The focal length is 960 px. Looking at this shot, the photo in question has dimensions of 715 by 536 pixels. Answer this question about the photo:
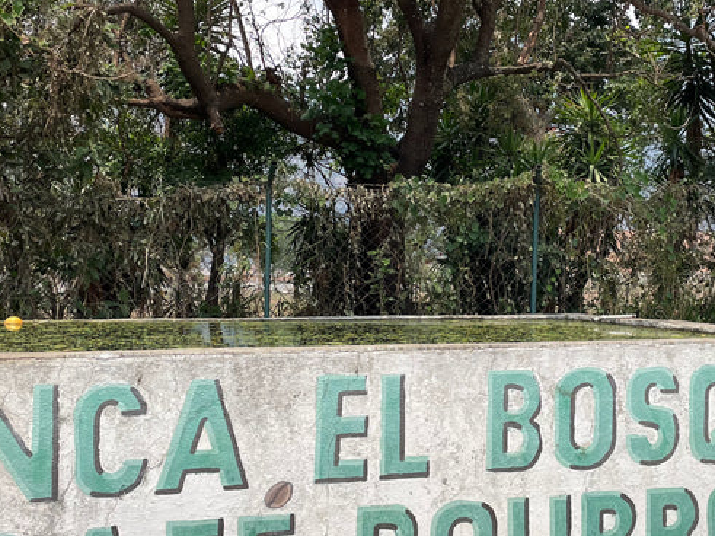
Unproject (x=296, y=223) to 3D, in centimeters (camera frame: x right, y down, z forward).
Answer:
(-53, -39, 857)

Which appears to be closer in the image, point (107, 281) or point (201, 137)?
point (107, 281)

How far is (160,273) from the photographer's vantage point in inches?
326

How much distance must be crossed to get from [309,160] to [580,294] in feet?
15.2

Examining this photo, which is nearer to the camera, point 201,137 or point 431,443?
point 431,443

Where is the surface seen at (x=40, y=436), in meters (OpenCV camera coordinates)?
(-1.02, 0.54, 3.14)

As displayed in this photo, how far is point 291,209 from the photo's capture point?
28.0ft

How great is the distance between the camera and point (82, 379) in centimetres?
320

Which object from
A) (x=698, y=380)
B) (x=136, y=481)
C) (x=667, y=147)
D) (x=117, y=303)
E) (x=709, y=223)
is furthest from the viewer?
(x=667, y=147)

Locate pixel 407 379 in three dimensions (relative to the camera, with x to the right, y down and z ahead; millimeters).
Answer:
(185, 414, 3538)

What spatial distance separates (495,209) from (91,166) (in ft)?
11.6

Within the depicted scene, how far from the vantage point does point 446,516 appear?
353 cm

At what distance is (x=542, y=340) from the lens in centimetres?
410

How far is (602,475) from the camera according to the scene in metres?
3.73

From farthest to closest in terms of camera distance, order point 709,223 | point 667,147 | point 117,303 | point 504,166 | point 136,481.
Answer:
point 667,147, point 504,166, point 709,223, point 117,303, point 136,481

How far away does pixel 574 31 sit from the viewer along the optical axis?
16.6 metres

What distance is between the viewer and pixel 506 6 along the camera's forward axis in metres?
13.5

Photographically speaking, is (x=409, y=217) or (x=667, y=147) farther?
(x=667, y=147)

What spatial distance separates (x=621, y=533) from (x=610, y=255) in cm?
588

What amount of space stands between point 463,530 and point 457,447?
0.31 m

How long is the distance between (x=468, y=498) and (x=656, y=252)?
6.46 m

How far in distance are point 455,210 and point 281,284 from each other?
1715 mm

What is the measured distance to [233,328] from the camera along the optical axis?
492 centimetres
